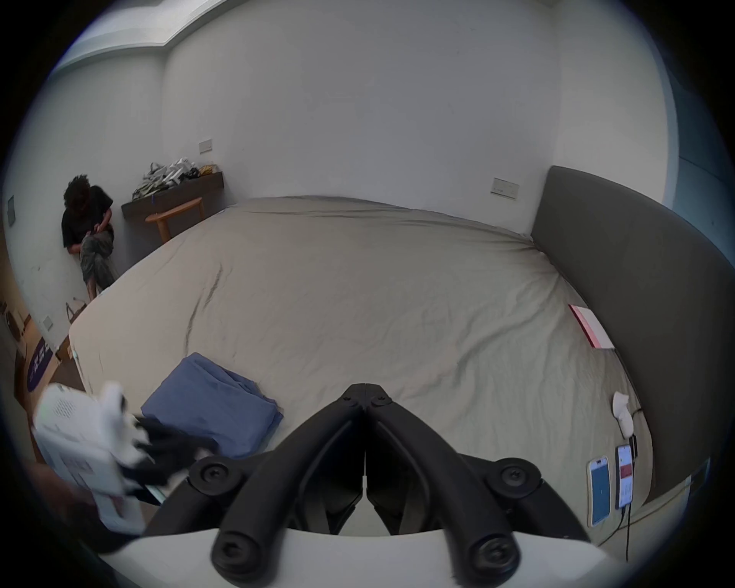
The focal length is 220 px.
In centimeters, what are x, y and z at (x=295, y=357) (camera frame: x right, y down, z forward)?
(-13.8, 12.0, 39.0)

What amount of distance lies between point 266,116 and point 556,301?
1862mm

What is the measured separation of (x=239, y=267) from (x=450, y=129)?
1.24 meters

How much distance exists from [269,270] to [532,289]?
0.90m

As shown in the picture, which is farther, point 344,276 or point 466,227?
point 466,227

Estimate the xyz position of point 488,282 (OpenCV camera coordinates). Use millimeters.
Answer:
(397, -40, 645)

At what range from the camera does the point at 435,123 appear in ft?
3.03

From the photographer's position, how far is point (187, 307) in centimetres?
46.1

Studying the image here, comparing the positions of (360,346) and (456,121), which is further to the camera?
(456,121)

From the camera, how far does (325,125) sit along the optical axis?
1.03m

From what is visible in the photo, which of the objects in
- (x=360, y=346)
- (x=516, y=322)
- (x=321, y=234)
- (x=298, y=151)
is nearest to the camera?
(x=360, y=346)

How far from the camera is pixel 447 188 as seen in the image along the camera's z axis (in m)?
1.13

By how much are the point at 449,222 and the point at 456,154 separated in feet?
1.37

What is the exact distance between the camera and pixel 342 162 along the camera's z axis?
1162 millimetres

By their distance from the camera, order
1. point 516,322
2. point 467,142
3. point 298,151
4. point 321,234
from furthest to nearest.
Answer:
point 298,151 → point 467,142 → point 321,234 → point 516,322

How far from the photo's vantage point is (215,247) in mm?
742

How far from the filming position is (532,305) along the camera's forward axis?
0.56m

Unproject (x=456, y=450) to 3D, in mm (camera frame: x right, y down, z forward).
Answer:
(139, 243, 263)

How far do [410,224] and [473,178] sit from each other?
529mm

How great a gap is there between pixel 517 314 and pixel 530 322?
47mm

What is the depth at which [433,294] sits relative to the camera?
57.3cm

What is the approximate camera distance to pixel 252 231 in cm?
87.2

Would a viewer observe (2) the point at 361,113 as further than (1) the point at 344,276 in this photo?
Yes
